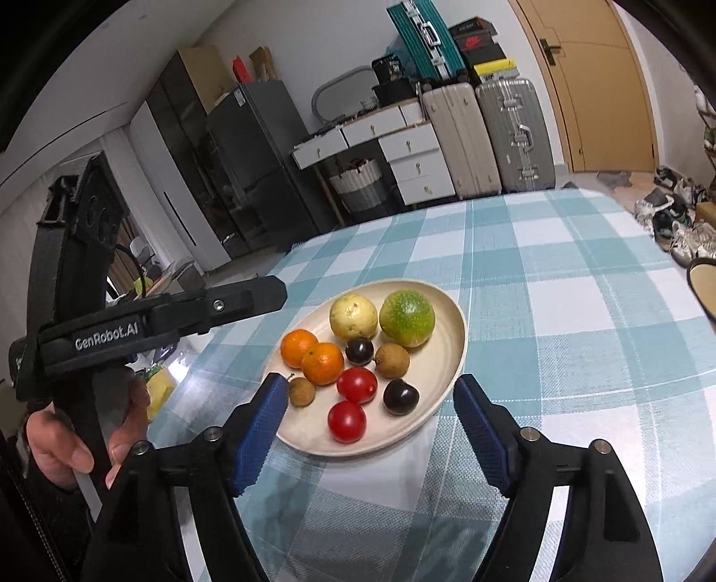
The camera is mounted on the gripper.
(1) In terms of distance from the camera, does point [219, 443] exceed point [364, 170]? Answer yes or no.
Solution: no
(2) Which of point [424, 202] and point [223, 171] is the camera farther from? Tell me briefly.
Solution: Point [223, 171] is further.
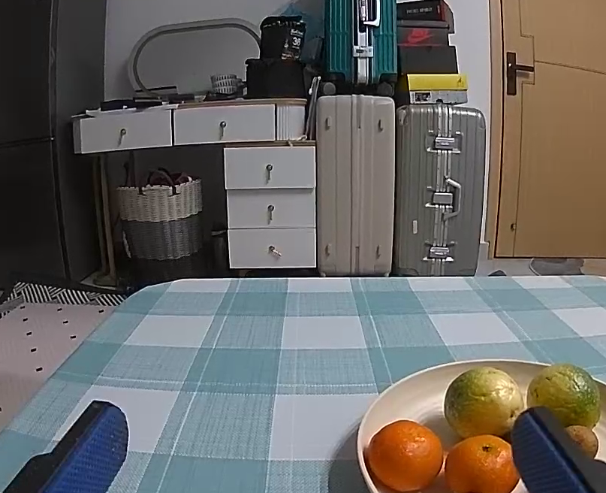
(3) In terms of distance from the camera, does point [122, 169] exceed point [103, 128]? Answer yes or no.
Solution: yes
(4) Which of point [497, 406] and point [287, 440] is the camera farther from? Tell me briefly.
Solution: Point [287, 440] is further.
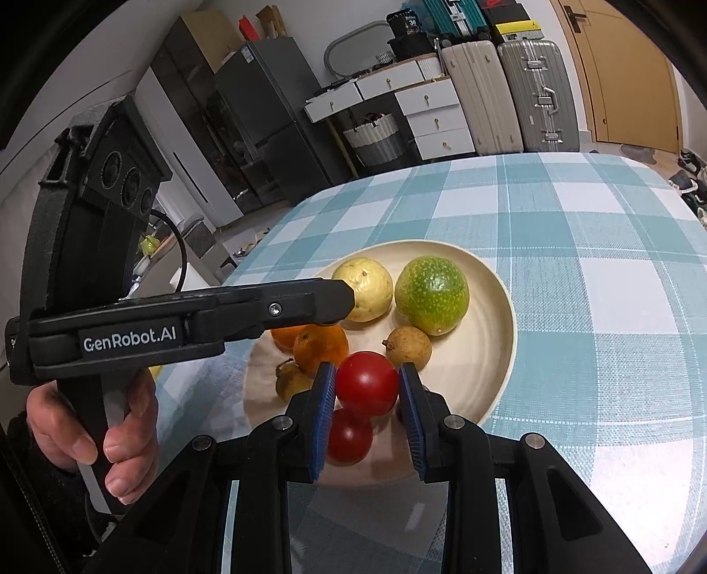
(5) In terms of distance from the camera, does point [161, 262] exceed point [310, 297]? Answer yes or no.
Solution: yes
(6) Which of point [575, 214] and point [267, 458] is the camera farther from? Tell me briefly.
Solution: Point [575, 214] is further.
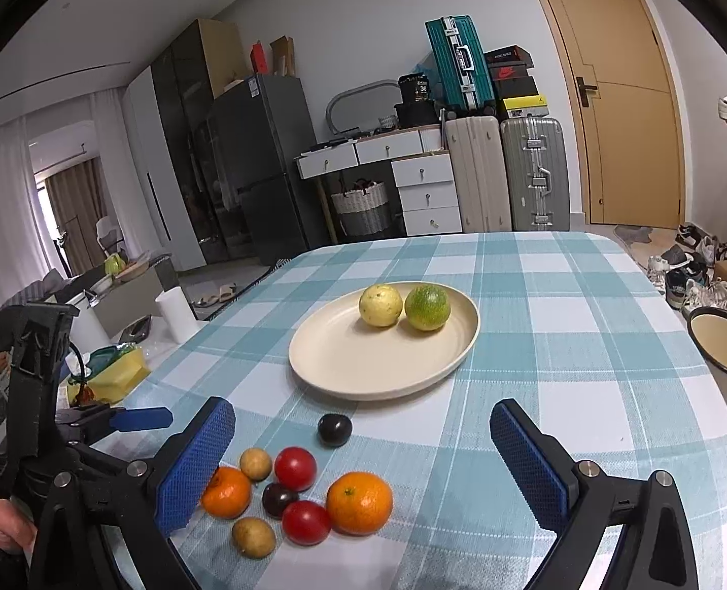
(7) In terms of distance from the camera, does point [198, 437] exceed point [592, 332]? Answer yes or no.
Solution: no
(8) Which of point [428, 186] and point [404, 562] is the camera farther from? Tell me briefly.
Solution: Point [428, 186] is further.
